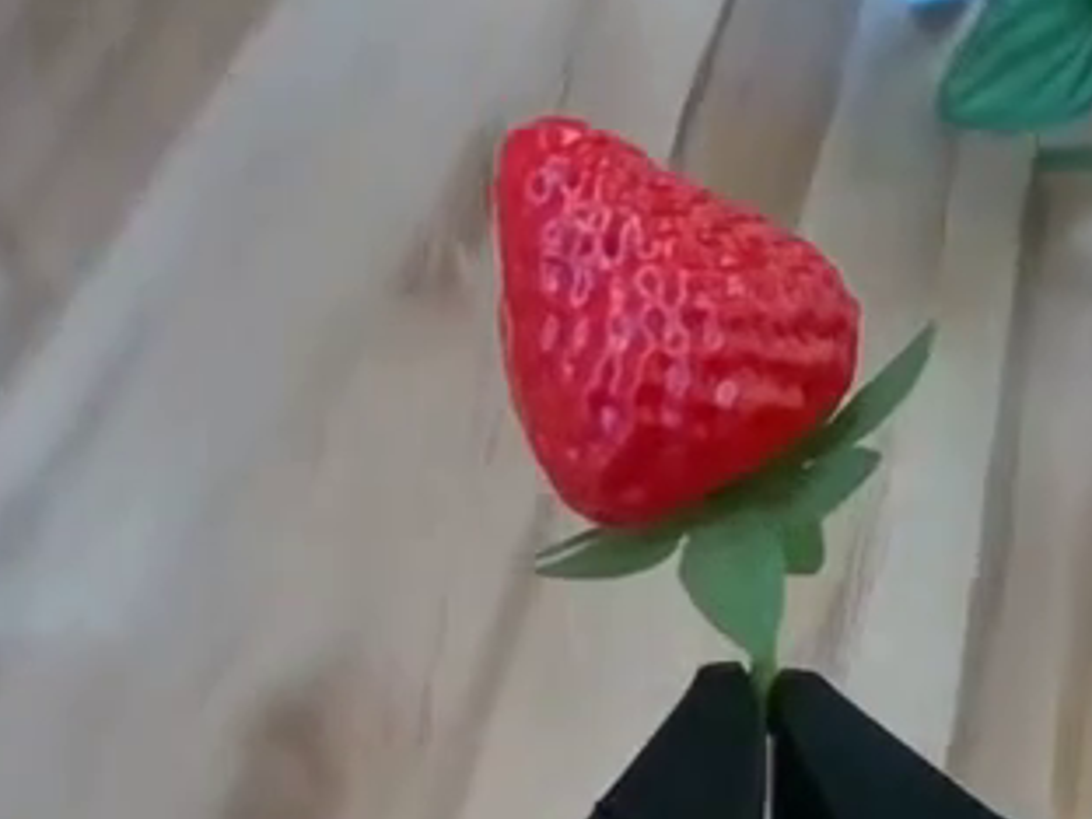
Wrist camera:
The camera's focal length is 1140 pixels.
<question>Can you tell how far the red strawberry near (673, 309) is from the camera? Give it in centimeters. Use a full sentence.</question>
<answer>By my estimate, the red strawberry near (673, 309) is 9.6cm from the camera.</answer>
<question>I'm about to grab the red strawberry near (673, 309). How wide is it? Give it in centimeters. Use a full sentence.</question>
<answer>For the red strawberry near (673, 309), the width is 3.2cm.</answer>
